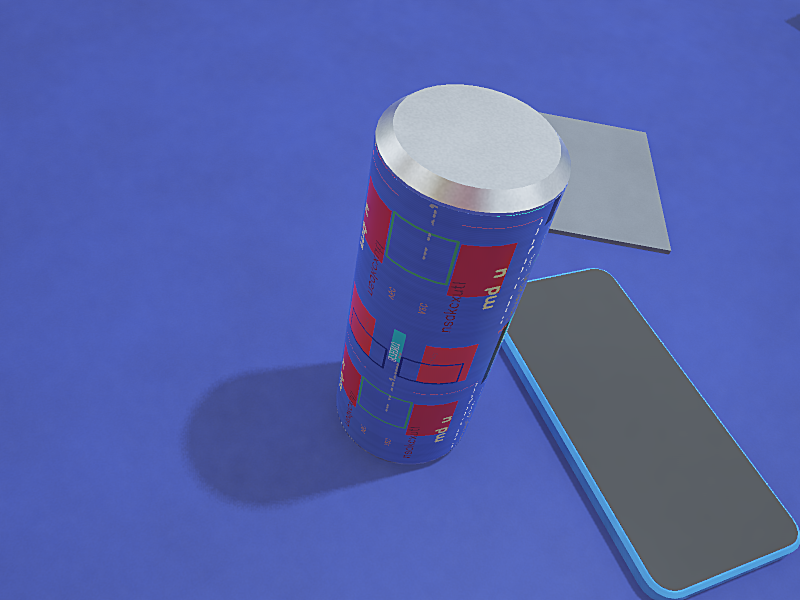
[request] Note to self: check how much farther the spot at (122, 144) is from the camera than the phone @ (643, 439). (in cm)
[reply] 8 cm
[request] Note to self: check how much farther the spot at (646, 466) is from the camera than the can @ (442, 262). (in cm)
[reply] 9 cm
[request] Note to self: check how much farther the spot at (491, 584) is from the camera than the spot at (423, 128). (in cm)
[reply] 6 cm
[request] Note to self: check how much farther the spot at (566, 24) is from the camera than the spot at (763, 563). (in cm)
[reply] 27 cm
[request] How far from the camera would you say the spot at (144, 421) is? (in cm)
[reply] 27 cm
